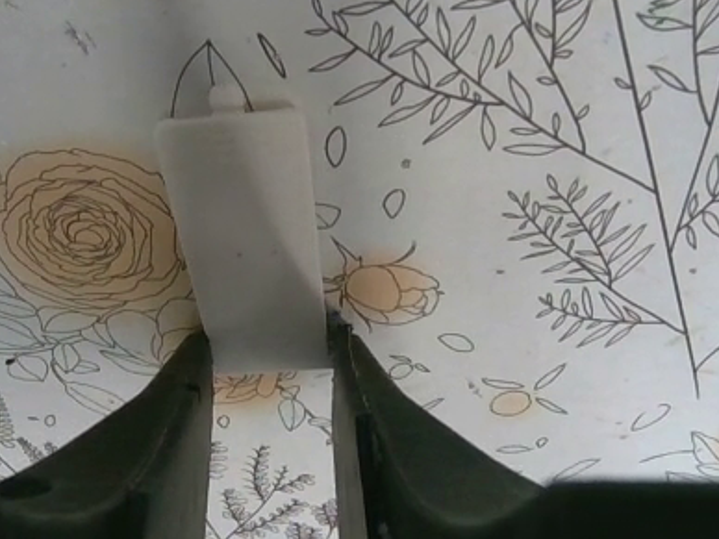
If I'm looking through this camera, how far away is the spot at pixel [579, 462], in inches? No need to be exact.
7 inches
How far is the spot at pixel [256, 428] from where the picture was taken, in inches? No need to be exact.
7 inches
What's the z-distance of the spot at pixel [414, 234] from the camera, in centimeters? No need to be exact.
13 centimeters
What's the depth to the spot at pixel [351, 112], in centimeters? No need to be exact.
11 centimeters
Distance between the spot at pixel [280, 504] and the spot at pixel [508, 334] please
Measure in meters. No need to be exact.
0.08 meters
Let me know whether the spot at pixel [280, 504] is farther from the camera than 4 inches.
Yes
